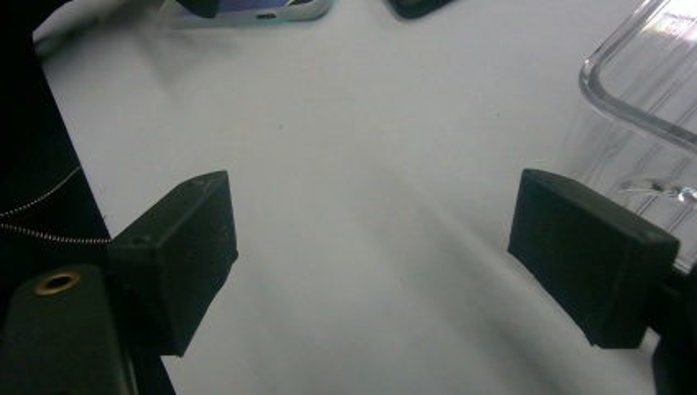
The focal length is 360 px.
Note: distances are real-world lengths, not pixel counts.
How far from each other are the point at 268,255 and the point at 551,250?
120 mm

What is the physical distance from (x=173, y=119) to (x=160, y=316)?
7.73 inches

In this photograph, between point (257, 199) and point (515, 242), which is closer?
point (515, 242)

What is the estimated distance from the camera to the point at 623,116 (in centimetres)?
7.8

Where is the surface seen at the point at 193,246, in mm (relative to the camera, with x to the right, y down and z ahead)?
(-33, 10, 76)

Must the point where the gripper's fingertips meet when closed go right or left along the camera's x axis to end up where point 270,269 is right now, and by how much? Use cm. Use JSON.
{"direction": "left", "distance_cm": 4.4}

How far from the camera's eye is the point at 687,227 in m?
0.12

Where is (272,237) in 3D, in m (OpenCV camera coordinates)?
(-0.036, 0.019, 0.171)

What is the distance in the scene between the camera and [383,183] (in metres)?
0.17

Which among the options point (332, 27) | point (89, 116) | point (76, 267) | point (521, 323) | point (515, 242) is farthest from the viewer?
point (89, 116)

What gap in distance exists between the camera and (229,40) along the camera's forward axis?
0.25 metres

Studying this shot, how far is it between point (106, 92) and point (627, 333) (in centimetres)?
32.9

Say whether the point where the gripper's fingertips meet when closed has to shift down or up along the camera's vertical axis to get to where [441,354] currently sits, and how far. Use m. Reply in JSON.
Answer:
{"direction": "down", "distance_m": 0.050}

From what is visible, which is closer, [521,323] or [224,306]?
[521,323]

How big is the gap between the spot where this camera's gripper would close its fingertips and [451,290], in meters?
0.05

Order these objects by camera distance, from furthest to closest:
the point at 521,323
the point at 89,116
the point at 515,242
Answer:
the point at 89,116, the point at 521,323, the point at 515,242

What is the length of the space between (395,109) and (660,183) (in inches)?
4.36

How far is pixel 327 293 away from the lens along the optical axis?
0.15 metres

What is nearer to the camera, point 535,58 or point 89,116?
point 535,58

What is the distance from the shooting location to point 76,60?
30.7cm

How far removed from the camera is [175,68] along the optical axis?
0.841ft

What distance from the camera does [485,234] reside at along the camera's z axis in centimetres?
14.1

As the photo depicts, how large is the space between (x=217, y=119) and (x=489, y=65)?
157mm

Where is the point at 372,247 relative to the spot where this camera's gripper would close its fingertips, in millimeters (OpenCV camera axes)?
(2, 15, 41)

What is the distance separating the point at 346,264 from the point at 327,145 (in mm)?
64

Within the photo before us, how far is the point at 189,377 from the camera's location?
15.4 centimetres

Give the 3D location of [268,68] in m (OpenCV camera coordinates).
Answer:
(-0.050, -0.081, 0.225)
